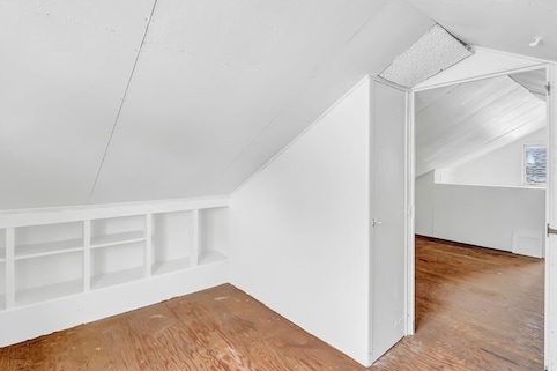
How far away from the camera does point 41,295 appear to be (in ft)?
6.81

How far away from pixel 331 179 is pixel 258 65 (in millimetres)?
959

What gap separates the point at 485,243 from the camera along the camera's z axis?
4.81 meters

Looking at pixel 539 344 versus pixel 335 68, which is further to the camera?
pixel 539 344

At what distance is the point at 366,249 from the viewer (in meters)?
1.93

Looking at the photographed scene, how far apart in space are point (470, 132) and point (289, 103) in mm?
3295

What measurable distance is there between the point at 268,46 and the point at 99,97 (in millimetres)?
832

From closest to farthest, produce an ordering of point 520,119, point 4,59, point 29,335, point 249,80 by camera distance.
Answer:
point 4,59 < point 249,80 < point 29,335 < point 520,119

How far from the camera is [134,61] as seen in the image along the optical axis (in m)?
1.18

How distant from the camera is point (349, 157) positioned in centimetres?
197

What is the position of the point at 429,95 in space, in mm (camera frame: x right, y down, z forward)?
(1268, -782, 2692)

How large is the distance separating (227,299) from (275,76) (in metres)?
2.06

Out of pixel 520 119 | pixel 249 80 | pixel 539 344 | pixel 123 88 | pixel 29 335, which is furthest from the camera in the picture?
pixel 520 119

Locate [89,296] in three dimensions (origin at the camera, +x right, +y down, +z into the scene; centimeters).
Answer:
(-148, 86, 221)

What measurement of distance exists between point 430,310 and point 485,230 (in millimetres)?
2676

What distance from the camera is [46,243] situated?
2.23 meters

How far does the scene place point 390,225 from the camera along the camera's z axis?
214 cm

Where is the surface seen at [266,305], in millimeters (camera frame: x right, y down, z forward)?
(-126, 1041, 2674)

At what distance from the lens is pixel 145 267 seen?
102 inches

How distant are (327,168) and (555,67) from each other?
1.26 meters

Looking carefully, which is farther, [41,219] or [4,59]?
[41,219]

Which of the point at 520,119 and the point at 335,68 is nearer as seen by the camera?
the point at 335,68

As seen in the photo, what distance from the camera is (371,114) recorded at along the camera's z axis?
73.9 inches
